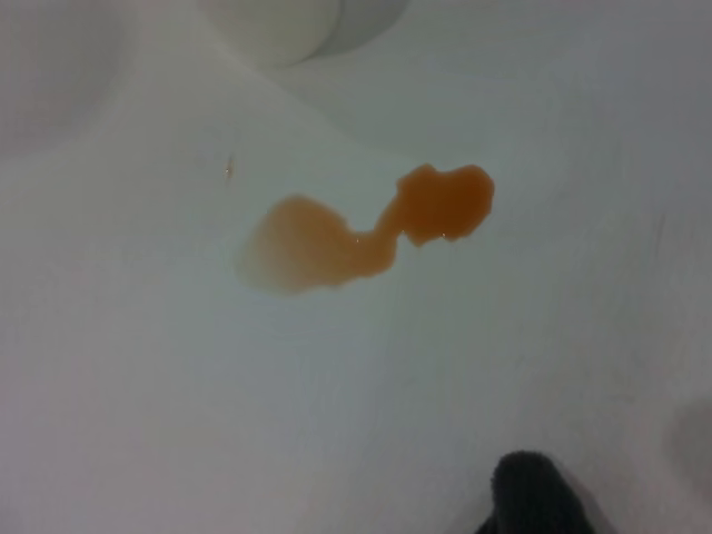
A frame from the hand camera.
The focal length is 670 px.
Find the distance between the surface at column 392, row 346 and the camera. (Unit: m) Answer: Somewhere near 0.219 meters.
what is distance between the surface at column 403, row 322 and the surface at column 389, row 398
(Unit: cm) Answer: Roughly 2.5 centimeters in a straight line.
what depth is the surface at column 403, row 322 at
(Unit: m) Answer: The depth is 0.222 meters.
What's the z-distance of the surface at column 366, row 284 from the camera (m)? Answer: Roughly 0.228 meters from the viewpoint.
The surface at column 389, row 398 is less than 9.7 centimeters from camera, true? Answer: no
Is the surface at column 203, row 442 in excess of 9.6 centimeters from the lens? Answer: yes
